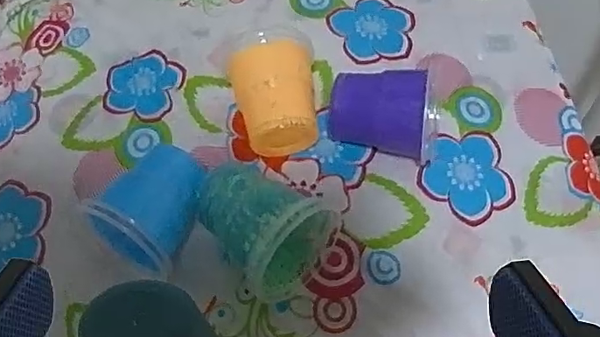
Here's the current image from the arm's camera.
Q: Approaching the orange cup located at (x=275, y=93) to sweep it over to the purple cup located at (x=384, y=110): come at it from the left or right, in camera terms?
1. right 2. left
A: 2
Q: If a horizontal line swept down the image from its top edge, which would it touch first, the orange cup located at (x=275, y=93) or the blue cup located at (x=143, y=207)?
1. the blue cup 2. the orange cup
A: 2
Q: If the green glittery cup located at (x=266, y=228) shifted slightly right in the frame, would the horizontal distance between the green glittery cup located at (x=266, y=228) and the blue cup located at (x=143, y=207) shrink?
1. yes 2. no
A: 2
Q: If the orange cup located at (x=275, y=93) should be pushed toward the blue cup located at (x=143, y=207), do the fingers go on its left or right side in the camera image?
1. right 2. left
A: 1
